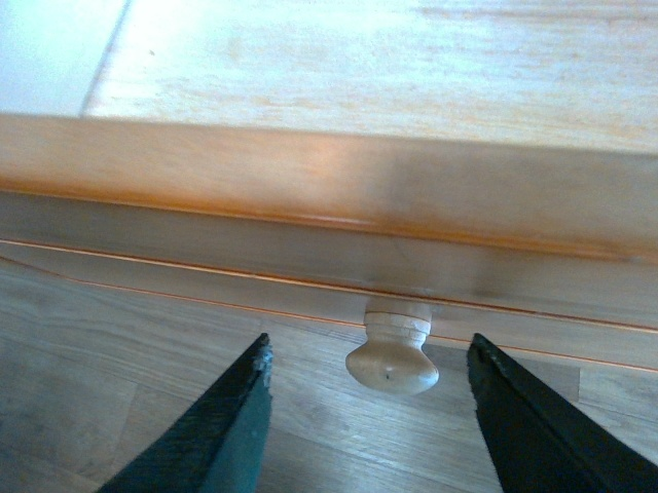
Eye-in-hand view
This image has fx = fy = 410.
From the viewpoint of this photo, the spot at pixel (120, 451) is 18 inches away.
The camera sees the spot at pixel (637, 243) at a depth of 3 inches.
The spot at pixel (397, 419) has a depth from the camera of 16 inches.
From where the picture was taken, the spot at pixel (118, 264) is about 4 inches away.
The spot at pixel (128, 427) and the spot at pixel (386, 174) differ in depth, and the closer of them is the spot at pixel (386, 174).
